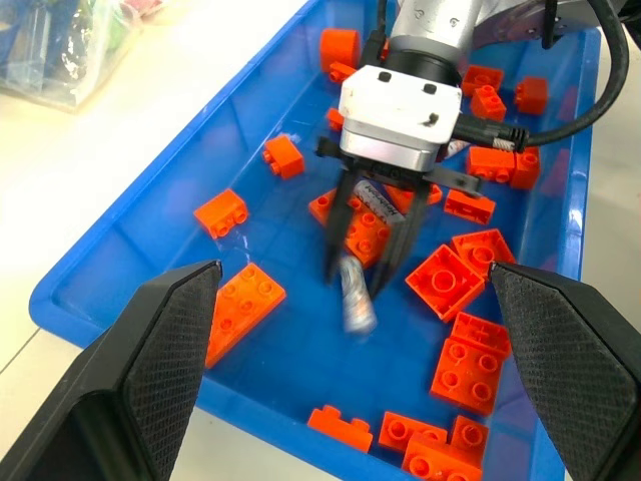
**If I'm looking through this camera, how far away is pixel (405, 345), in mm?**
206

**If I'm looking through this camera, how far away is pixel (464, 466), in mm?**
151

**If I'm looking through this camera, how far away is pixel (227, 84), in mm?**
258

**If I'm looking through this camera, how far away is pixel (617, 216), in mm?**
255

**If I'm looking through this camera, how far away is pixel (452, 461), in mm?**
153

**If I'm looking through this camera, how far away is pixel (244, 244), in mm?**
250

